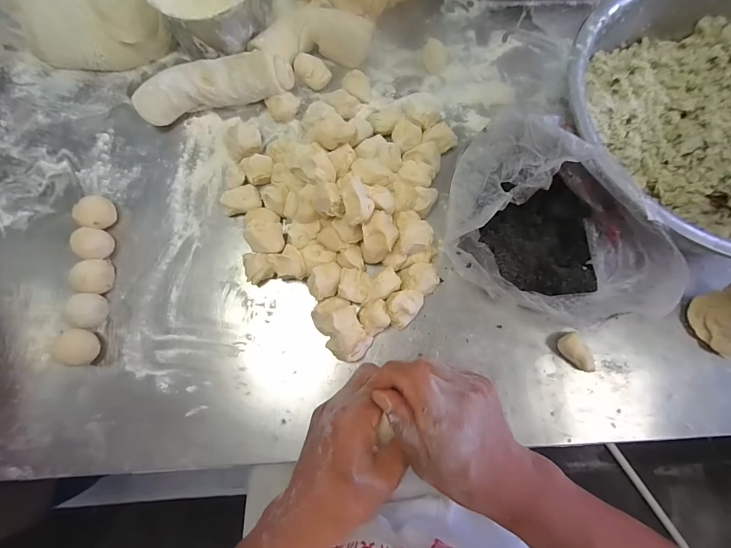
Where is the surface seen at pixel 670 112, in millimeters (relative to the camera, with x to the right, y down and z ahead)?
(411, -219, 470)

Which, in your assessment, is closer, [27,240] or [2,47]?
[27,240]

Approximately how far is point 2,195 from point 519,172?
2.267ft

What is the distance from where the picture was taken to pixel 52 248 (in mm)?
472

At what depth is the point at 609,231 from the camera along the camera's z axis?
1.372ft

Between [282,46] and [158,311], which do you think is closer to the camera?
[158,311]

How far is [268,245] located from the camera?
44.2 cm

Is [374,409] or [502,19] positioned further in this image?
[502,19]

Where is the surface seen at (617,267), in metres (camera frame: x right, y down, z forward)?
(0.307, -0.008, 0.424)

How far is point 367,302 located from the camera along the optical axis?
0.438 meters

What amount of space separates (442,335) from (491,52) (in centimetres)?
45.5

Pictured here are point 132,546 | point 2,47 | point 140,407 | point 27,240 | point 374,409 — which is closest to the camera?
point 374,409

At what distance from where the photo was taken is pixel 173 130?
51.2 cm

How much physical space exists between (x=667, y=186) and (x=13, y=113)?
0.937 metres

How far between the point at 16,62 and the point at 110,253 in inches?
14.67

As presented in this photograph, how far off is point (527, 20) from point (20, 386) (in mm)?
903

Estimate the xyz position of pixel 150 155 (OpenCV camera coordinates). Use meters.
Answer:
(-0.313, -0.173, 0.506)

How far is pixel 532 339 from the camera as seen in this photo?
0.445 metres

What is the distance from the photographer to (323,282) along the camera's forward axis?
42.8 cm

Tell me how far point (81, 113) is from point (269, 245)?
1.224ft

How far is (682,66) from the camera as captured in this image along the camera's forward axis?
18.59 inches

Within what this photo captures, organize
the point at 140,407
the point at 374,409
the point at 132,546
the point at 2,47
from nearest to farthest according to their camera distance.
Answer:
1. the point at 374,409
2. the point at 140,407
3. the point at 2,47
4. the point at 132,546

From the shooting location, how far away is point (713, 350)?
1.429 feet
